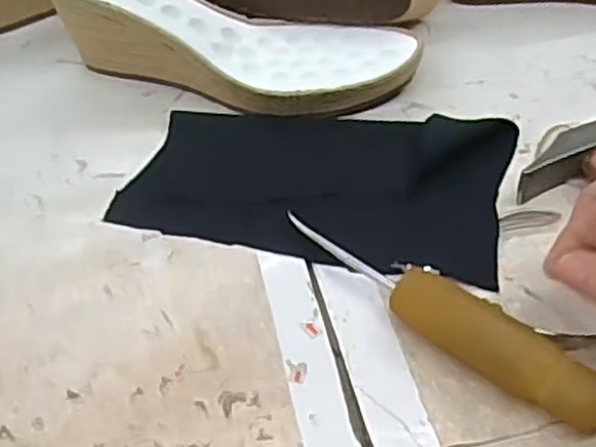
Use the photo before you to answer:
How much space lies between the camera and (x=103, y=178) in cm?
44.9

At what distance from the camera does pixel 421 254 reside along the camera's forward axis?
0.395 metres

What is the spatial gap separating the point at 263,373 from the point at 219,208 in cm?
11.4

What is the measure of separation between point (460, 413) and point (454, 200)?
0.447 ft

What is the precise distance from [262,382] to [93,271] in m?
0.118

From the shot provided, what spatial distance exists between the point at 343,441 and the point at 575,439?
99 millimetres

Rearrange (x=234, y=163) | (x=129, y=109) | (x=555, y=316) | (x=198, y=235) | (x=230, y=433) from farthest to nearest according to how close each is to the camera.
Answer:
(x=129, y=109)
(x=234, y=163)
(x=198, y=235)
(x=555, y=316)
(x=230, y=433)

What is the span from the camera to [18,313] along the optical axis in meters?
0.378

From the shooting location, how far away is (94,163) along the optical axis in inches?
18.07

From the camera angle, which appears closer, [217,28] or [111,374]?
[111,374]

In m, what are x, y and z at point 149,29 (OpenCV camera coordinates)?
(-0.099, -0.128, 0.480)

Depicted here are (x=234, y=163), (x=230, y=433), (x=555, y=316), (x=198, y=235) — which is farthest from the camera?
(x=234, y=163)

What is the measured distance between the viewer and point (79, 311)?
1.235ft

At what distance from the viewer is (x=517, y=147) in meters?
0.457

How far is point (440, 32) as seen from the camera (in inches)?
21.68

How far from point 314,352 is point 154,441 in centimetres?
8.6

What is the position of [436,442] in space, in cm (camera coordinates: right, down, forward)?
(5.9, 9.4, 31.7)

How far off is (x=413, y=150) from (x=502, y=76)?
0.354 feet

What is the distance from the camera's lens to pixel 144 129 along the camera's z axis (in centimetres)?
48.4

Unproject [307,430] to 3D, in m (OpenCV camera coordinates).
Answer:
(0.004, 0.093, 0.329)

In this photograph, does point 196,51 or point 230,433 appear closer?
point 230,433

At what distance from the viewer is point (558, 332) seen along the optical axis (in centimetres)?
35.8

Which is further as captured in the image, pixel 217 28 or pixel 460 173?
pixel 217 28
